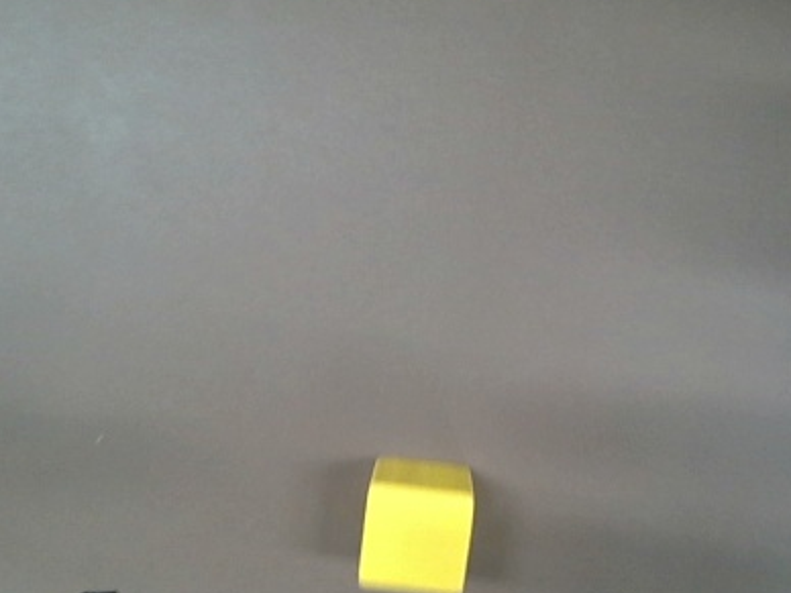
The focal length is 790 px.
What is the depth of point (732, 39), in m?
0.387
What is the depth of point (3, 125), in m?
0.403
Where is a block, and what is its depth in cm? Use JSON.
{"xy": [418, 516], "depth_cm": 36.5}
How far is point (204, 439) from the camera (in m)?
0.416
